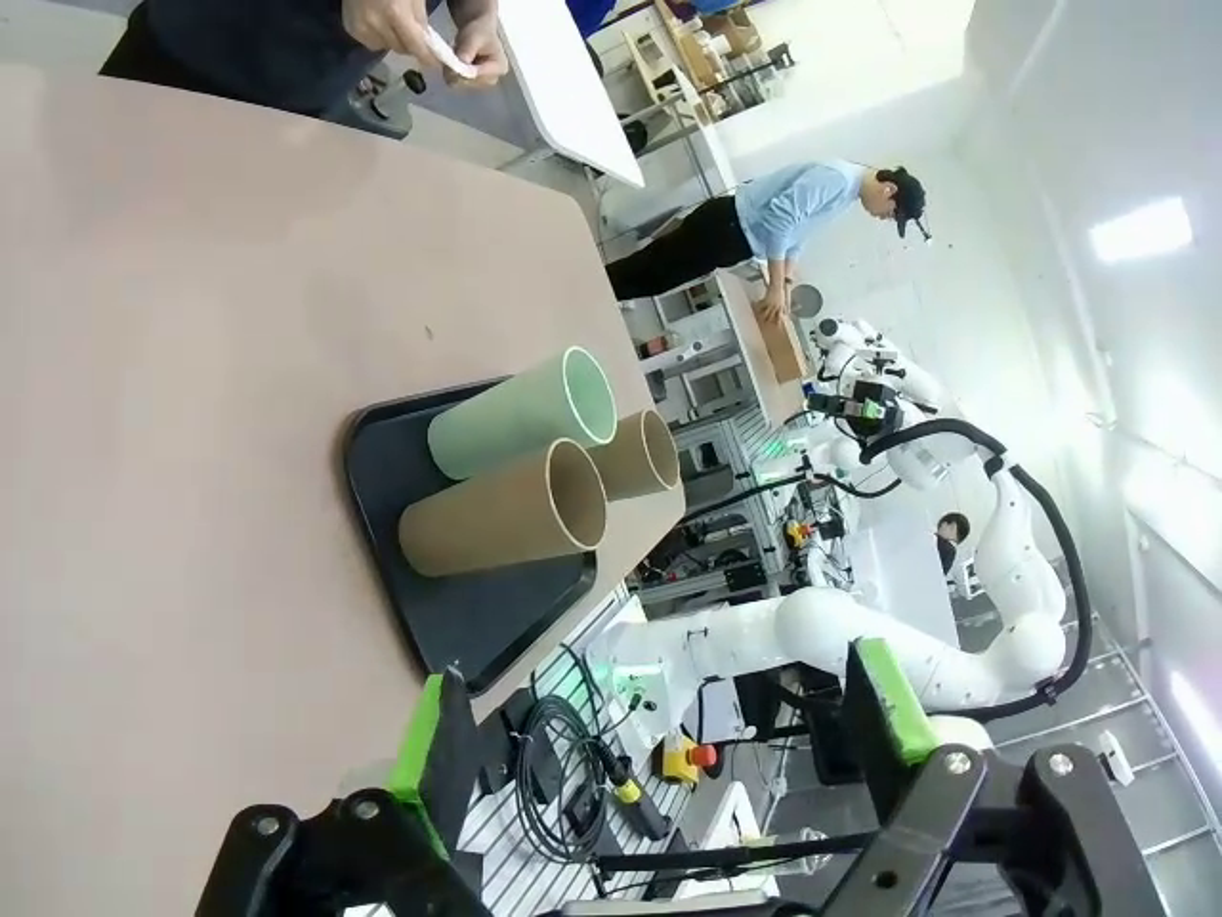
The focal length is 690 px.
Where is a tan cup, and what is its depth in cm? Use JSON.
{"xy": [537, 507], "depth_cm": 48.7}
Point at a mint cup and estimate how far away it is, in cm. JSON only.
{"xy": [562, 400], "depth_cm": 55.3}
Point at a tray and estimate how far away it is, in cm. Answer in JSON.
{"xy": [472, 621], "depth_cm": 61.3}
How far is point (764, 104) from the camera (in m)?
3.784
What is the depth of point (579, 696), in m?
1.005
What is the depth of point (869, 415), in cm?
105.1
